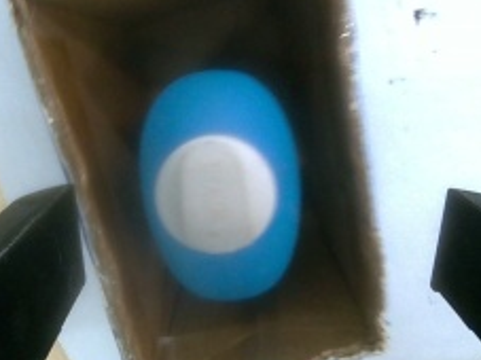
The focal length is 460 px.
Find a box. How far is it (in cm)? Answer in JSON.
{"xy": [276, 34], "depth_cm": 29.2}
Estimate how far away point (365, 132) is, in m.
0.31
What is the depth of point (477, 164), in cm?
30.8
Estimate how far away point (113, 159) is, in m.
0.20
